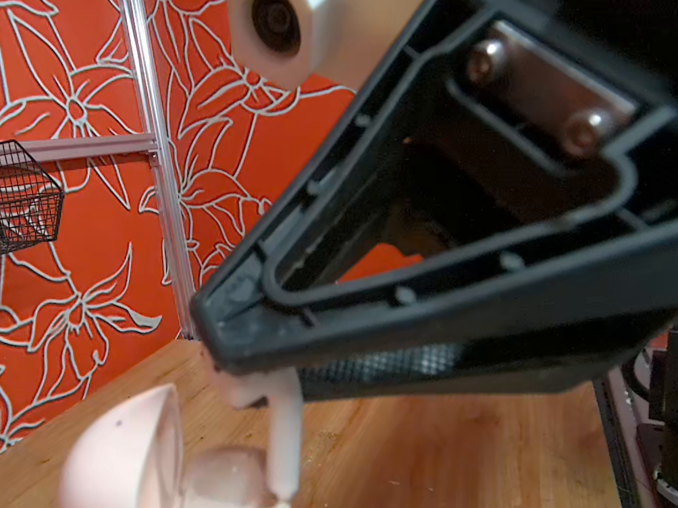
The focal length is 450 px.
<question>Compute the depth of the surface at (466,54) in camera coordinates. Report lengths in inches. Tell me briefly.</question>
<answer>I'd say 4.5 in.</answer>
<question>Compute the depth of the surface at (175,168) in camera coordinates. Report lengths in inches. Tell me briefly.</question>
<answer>I'd say 36.7 in.</answer>
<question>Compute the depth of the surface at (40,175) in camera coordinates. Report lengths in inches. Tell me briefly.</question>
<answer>I'd say 25.1 in.</answer>
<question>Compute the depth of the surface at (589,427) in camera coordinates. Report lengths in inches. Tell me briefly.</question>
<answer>I'd say 21.6 in.</answer>
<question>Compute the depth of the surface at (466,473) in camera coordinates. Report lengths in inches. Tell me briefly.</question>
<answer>I'd say 18.8 in.</answer>
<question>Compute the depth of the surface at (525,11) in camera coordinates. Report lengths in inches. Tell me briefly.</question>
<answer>I'd say 4.4 in.</answer>
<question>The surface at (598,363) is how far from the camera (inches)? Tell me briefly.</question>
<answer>It's about 4.4 in away.</answer>
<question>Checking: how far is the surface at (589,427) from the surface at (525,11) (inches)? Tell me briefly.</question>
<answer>approx 21.1 in</answer>
